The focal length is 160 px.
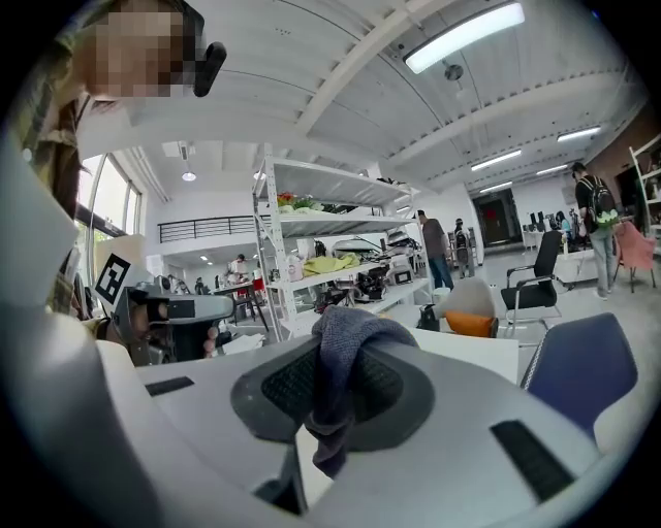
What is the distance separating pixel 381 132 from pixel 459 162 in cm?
252.1

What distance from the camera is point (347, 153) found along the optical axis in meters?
2.082

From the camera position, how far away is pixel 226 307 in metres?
0.153

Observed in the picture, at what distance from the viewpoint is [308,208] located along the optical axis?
1.084 m

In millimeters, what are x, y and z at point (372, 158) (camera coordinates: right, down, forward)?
(663, -1791, 2442)

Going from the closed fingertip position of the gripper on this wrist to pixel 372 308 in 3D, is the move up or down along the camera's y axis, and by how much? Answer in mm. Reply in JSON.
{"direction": "down", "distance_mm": 377}

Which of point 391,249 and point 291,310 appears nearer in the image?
point 291,310

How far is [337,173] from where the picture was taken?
1.231 metres

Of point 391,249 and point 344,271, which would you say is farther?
point 391,249

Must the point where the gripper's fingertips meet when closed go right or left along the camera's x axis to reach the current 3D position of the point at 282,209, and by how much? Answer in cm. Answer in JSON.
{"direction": "left", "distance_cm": 33.2}

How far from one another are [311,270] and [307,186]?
79.6cm

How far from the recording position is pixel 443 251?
2.384 meters

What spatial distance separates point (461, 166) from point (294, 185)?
442.5 cm

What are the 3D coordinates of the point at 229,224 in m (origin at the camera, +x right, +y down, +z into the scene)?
(-4.235, -1.396, 5.491)

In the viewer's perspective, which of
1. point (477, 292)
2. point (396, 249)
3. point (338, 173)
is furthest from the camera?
point (396, 249)

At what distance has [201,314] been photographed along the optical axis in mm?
134

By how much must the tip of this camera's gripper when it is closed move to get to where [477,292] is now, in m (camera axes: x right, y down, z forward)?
(0.961, 0.172, 0.705)

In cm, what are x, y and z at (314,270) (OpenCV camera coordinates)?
(-16.0, 9.3, 120.2)

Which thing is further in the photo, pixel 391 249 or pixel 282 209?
pixel 391 249

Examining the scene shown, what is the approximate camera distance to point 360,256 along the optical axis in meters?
1.371

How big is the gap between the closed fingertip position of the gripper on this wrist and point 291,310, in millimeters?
838

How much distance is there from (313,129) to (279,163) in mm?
1364

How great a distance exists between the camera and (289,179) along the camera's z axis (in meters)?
1.183

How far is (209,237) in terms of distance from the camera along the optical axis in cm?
513.3

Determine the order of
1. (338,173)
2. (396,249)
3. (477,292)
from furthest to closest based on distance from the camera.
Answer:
(396,249) > (338,173) > (477,292)

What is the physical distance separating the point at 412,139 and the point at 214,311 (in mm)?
3307

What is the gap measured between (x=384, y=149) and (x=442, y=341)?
3075mm
